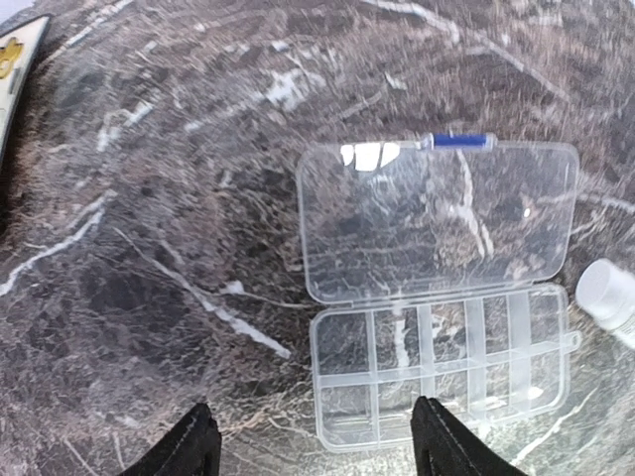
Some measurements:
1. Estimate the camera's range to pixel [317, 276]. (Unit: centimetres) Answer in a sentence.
In camera coordinates, pixel [317, 276] has a depth of 16.0 centimetres.
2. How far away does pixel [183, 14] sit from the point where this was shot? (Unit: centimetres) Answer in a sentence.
From where the picture was taken, pixel [183, 14] is about 19.6 centimetres away.
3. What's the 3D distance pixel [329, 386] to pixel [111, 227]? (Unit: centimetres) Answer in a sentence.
From pixel [329, 386] to pixel [111, 227] it is 14.4 centimetres.
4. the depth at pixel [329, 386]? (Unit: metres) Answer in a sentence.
The camera sees pixel [329, 386] at a depth of 0.151 metres.
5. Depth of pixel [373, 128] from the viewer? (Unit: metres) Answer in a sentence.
The range from the camera to pixel [373, 128] is 0.172 metres.
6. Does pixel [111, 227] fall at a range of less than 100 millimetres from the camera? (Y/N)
N.
